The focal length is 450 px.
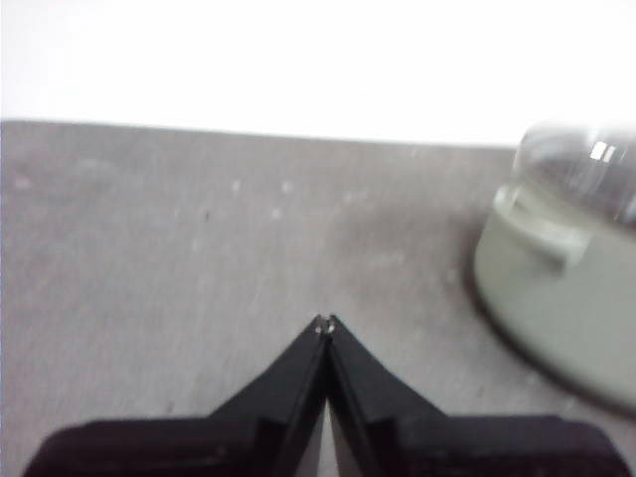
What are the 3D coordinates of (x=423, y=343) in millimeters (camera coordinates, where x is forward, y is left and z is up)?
(367, -80, -85)

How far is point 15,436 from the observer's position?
26.4cm

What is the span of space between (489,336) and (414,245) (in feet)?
0.464

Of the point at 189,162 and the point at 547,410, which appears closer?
the point at 547,410

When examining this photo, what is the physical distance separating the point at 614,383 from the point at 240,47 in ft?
2.016

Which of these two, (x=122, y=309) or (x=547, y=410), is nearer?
(x=547, y=410)

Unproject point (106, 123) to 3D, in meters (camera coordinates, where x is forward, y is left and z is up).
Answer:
(0.705, 0.339, 0.180)

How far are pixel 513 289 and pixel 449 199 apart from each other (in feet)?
0.912

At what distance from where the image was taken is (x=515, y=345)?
0.377 m

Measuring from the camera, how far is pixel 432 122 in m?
0.780

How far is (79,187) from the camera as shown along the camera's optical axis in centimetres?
52.6

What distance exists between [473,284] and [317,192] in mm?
234

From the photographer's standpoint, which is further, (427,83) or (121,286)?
(427,83)

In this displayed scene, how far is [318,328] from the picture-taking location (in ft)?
0.393

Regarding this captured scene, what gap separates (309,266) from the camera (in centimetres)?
44.2

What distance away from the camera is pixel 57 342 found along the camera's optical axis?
32.7 cm

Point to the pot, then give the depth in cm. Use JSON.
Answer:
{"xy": [556, 299], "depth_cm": 31.3}

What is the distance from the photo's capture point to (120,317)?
355 mm
